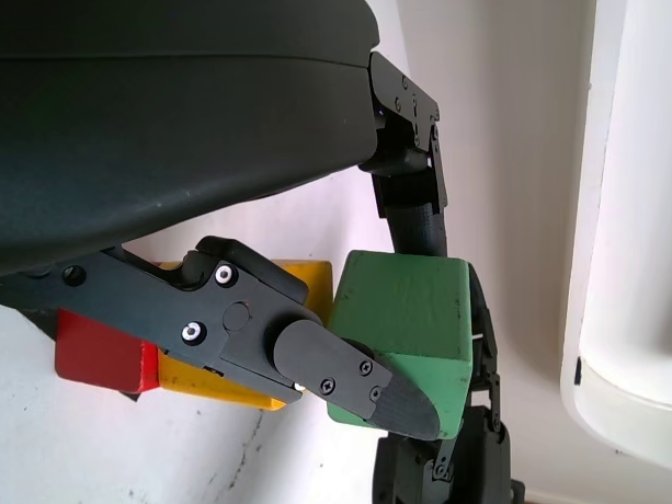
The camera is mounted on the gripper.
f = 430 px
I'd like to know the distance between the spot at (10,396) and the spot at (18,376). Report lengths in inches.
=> 0.2 in.
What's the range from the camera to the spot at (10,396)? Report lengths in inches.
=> 5.2 in.
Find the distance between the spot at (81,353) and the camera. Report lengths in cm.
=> 14.0 cm.
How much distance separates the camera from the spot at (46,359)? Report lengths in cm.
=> 14.2 cm.
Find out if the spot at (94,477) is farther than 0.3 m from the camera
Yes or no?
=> No.
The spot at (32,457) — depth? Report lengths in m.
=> 0.139 m.
